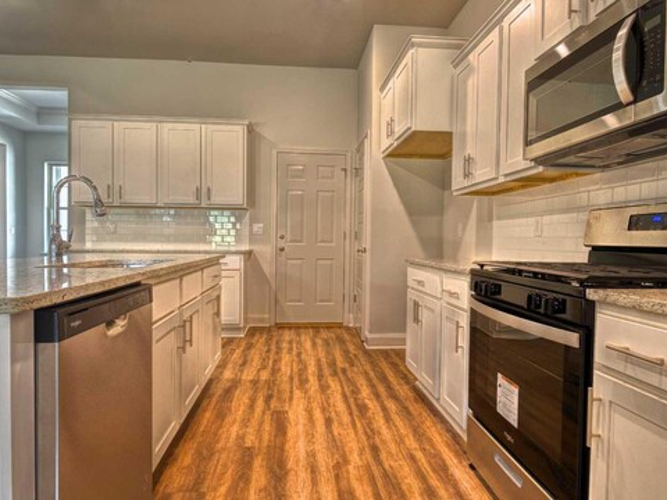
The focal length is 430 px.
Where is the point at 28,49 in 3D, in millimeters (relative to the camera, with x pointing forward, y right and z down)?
(4667, -3361, -2211)

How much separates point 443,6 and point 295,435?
3.62m

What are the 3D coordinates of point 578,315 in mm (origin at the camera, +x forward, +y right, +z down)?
(1227, 698, 188)

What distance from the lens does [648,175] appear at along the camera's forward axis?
66.8 inches

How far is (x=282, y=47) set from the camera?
15.0 feet

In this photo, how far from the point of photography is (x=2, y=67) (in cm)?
480

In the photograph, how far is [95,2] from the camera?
12.2 ft

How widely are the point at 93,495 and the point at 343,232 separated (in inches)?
163

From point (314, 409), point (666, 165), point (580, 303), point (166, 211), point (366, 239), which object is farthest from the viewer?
point (166, 211)

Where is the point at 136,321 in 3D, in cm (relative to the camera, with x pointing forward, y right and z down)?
(142, -66, 24)

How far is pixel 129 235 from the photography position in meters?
4.92

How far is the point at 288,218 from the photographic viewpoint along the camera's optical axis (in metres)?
5.08

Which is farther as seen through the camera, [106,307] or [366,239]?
[366,239]

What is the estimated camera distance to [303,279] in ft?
16.7

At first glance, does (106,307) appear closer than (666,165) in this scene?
Yes

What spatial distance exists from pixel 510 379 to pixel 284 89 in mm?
4401

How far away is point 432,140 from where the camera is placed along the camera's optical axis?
134 inches

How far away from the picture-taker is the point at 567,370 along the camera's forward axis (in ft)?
4.16

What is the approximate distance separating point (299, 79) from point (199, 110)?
1.23 metres

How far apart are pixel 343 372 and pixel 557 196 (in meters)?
1.95

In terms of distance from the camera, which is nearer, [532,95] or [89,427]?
[89,427]

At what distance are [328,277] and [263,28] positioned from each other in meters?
2.73

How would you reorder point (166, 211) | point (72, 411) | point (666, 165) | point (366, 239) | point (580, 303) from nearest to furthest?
point (72, 411)
point (580, 303)
point (666, 165)
point (366, 239)
point (166, 211)
